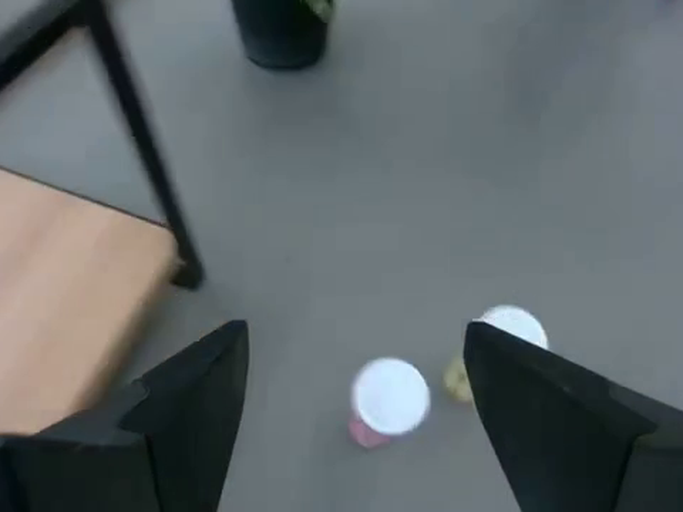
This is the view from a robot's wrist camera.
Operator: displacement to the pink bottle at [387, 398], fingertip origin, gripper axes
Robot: 16 mm right / 50 mm down / 46 mm forward
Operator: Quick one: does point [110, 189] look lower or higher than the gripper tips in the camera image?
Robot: higher
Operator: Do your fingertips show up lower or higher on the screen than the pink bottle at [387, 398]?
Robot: higher
